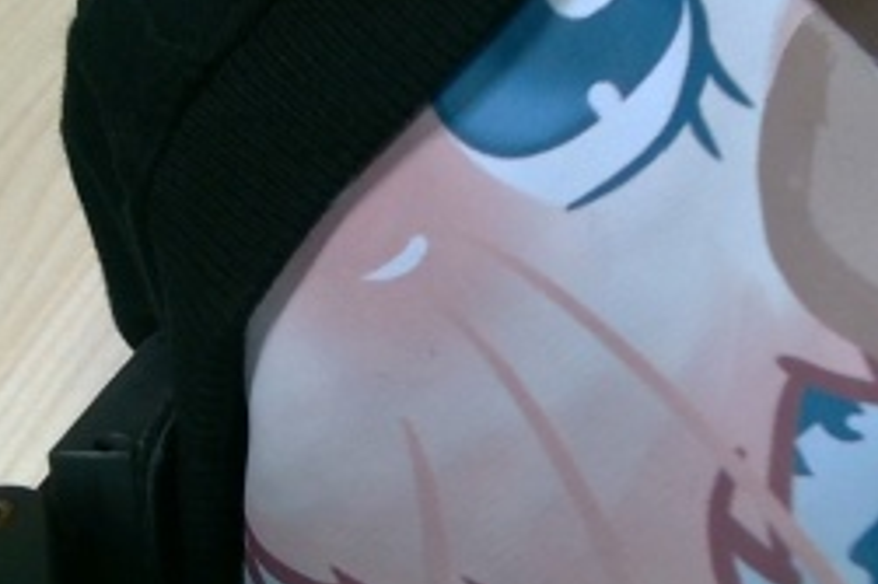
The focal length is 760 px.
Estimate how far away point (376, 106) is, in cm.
5.2
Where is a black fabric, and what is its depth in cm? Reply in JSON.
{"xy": [274, 29], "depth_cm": 5.5}
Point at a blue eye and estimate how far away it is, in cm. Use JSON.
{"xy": [606, 33], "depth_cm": 5.1}
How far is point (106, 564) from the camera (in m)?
0.074
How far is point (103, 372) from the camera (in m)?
0.205
